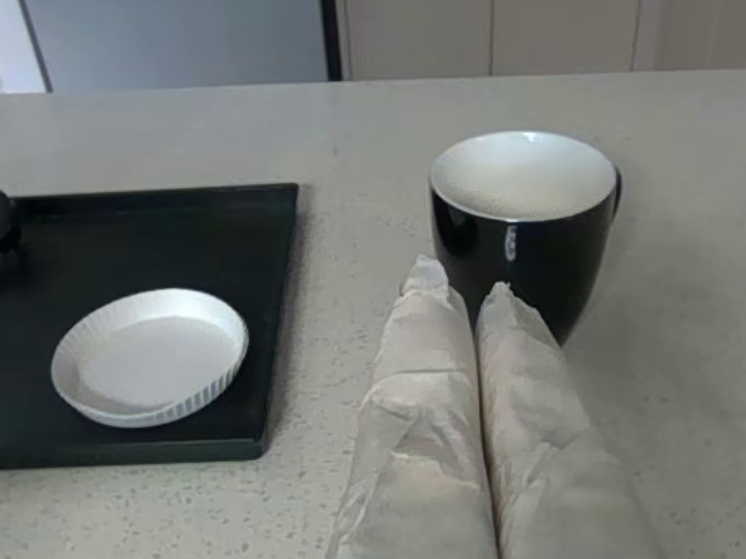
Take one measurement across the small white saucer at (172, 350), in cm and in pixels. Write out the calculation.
Actual size ≈ 9.7 cm
Edge pixels: (58, 393), (245, 323)
Size in pixels = sqrt((245 - 58)^2 + (393 - 323)^2) = 200 px
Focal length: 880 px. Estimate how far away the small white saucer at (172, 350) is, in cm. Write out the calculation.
Depth = focal length * actual size / size in pixels = 880 * 9.7 / 200 = 42.7 cm
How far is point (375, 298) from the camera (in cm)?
48.6
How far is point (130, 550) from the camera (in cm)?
36.1
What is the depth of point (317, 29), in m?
1.631
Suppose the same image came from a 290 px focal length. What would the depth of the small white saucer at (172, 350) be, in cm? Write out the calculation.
Depth = focal length * actual size / size in pixels = 290 * 9.7 / 200 = 14.1 cm
